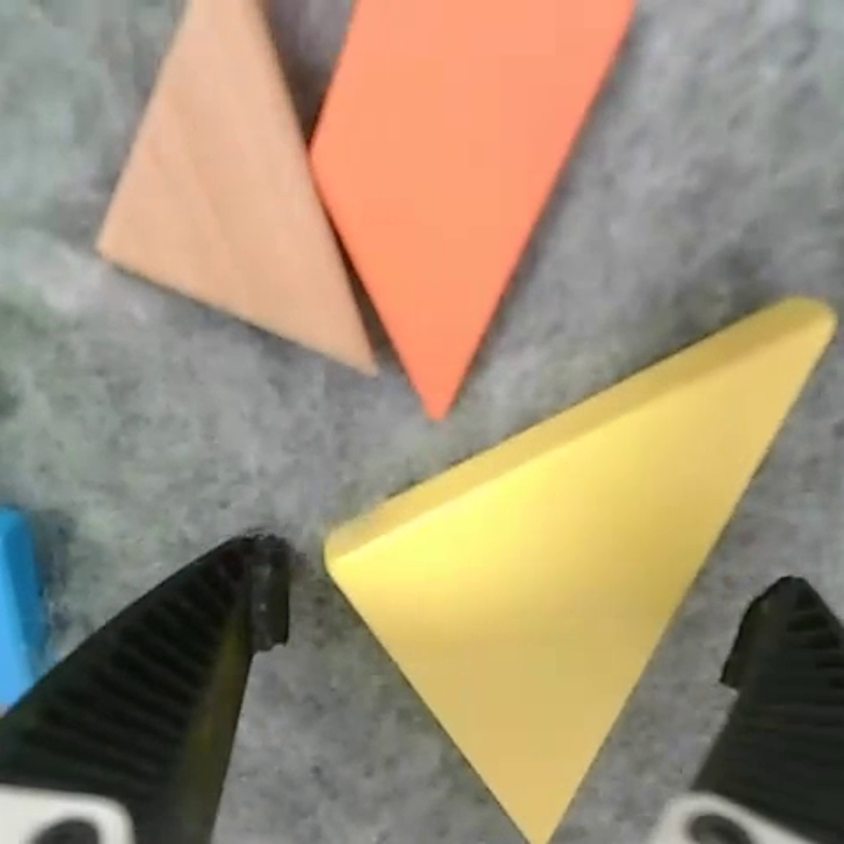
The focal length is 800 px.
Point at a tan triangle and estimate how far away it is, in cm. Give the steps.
Position in the image: (215, 215)
Opposite edges: (99, 244), (310, 177)
Apparent span = √((310 − 99)² + (244 − 177)²) = 221 px
Actual span ≈ 2.7 cm
Depth = focal length × actual span / apparent span = 800 × 2.7 / 221 = 9.8 cm
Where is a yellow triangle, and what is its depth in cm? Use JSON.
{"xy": [524, 579], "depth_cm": 12.1}
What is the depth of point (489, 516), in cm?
11.5
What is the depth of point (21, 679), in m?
0.12
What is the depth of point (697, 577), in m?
0.14
